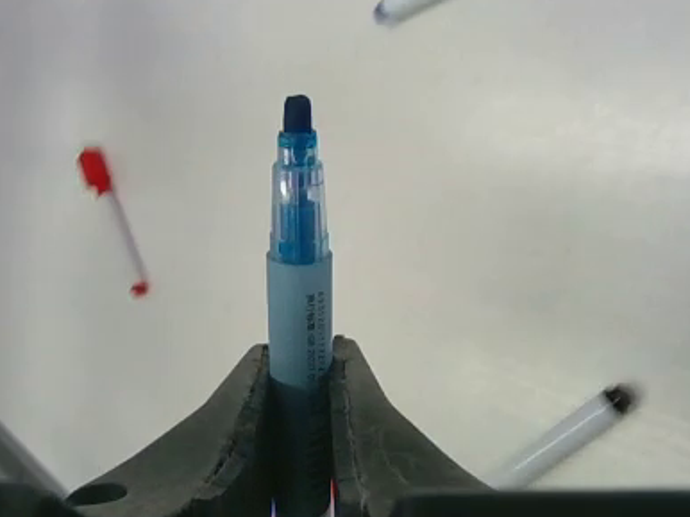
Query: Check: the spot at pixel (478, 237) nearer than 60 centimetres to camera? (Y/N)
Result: Y
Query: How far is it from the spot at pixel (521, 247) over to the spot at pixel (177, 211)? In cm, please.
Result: 22 centimetres
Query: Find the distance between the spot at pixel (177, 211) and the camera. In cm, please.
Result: 40 centimetres
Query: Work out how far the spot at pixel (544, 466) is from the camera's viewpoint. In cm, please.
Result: 24 centimetres
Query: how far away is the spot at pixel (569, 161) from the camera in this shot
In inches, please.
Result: 9 inches
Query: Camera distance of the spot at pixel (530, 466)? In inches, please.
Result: 10 inches
